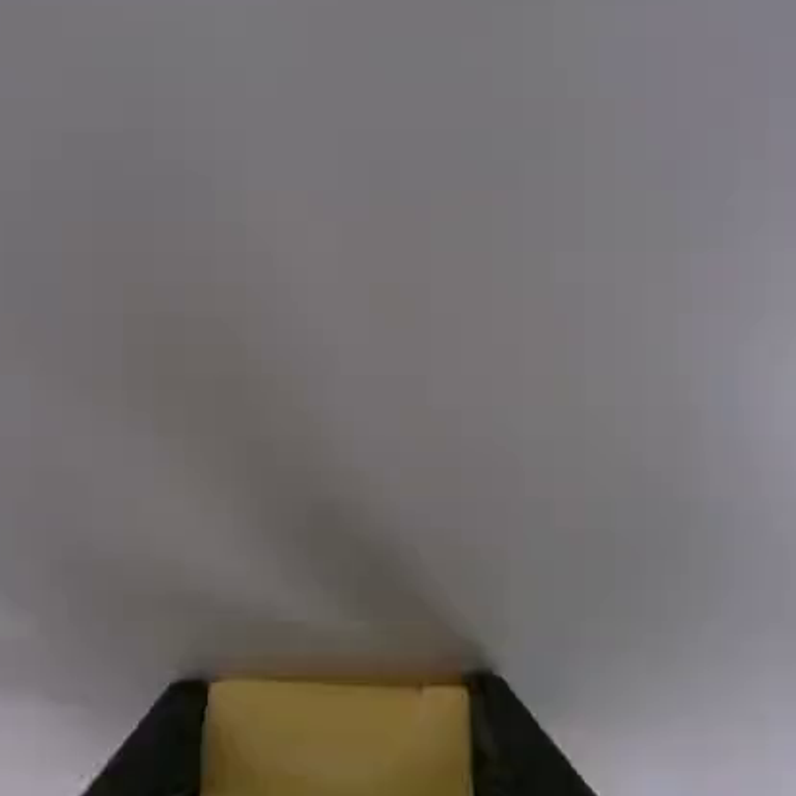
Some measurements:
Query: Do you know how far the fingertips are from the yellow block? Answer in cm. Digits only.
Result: 1.1
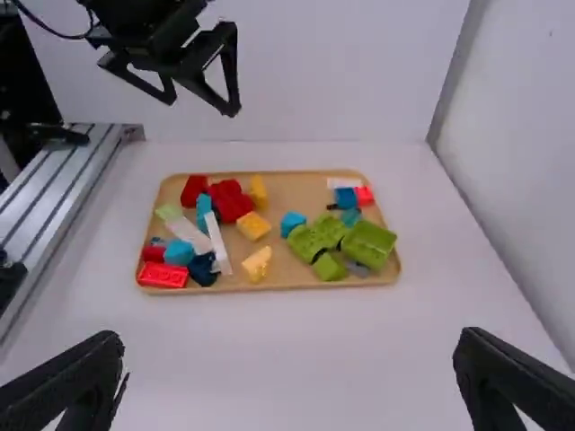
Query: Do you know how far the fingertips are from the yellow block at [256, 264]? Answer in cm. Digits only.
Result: 38.7
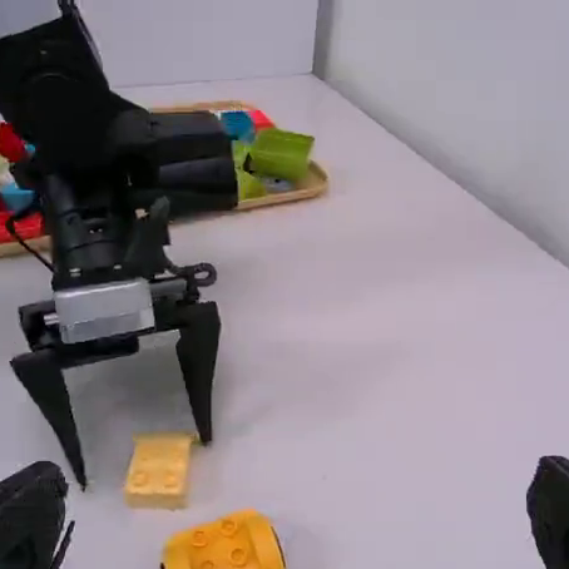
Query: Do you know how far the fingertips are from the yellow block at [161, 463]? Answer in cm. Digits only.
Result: 21.9
